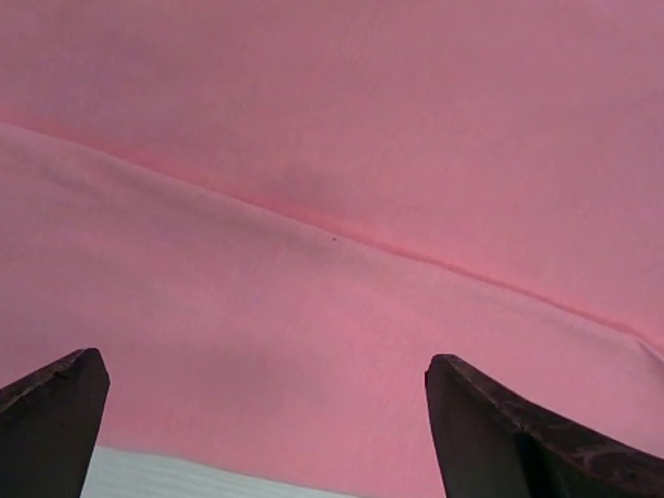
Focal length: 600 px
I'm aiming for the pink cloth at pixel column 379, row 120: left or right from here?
Right.

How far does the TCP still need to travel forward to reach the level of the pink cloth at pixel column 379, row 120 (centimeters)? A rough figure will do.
9 cm.

